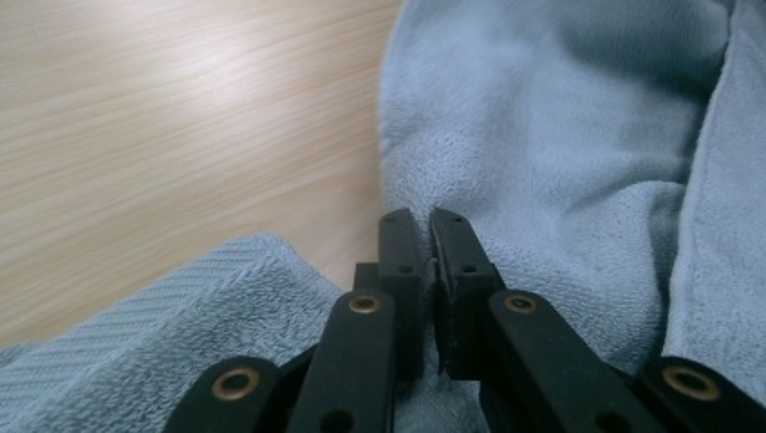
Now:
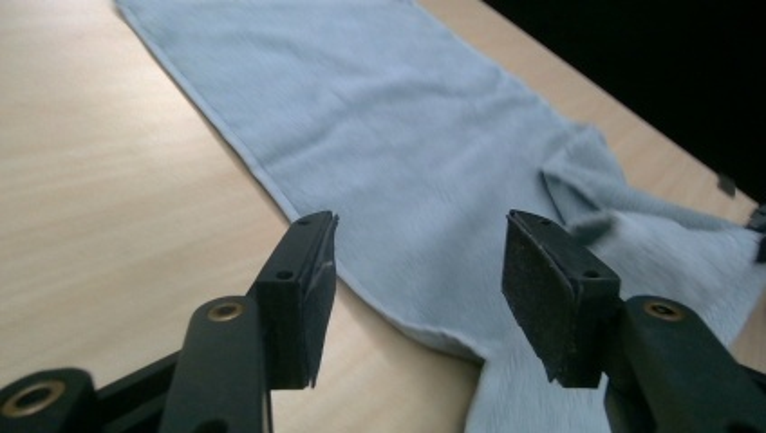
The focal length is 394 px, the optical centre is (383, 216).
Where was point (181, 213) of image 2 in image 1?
[172, 157]
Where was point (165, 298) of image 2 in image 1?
[155, 250]
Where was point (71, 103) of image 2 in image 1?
[52, 52]
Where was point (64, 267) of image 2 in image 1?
[46, 225]
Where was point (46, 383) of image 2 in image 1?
on the gripper
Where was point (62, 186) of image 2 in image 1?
[44, 139]
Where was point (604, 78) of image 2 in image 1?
out of view
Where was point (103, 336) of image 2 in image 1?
[88, 295]
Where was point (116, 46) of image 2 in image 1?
out of view
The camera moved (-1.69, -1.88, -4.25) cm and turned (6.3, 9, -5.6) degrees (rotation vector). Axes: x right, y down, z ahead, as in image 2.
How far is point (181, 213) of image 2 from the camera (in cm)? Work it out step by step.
Match in image 1: (172, 157)
Lens distortion: small
With the camera's turn undone = (172, 157) rotated by (-6.3, -9, 5.6) degrees = (94, 172)
Disparity in x = 94 - 181 = -87 px
Pixels from centre = 94 - 383 = -289 px
Depth = (focal length · move right - pixels from centre · move ahead) / disparity = (394 · (-1.69) - (-289) · (-4.25)) / (-87) = (-665.86 - 1228.25) / (-87) = -1894.11 / (-87) = 21.8 cm
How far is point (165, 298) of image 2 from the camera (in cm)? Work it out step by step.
Match in image 1: (155, 250)
Lens distortion: small
With the camera's turn undone = (155, 250) rotated by (-6.3, -9, 5.6) degrees = (54, 272)
Disparity in x = 54 - 165 = -111 px
Pixels from centre = 54 - 383 = -329 px
Depth = (focal length · move right - pixels from centre · move ahead) / disparity = (394 · (-1.69) - (-329) · (-4.25)) / (-111) = (-665.86 - 1398.25) / (-111) = -2064.11 / (-111) = 18.6 cm
